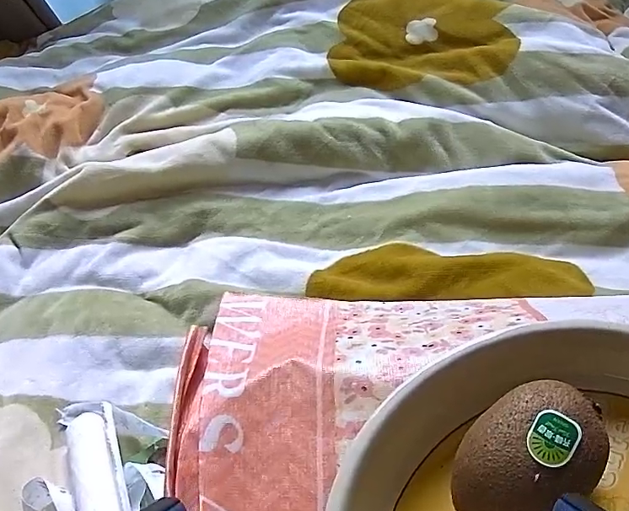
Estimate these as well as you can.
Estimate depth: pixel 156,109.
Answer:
Somewhere near 82.3 centimeters.
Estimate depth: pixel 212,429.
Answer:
Somewhere near 26.5 centimeters.
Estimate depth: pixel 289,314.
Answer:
Somewhere near 33.7 centimeters.
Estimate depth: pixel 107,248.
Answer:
Somewhere near 68.7 centimeters.
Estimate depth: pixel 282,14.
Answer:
Somewhere near 94.4 centimeters.
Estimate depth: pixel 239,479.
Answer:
Somewhere near 25.0 centimeters.
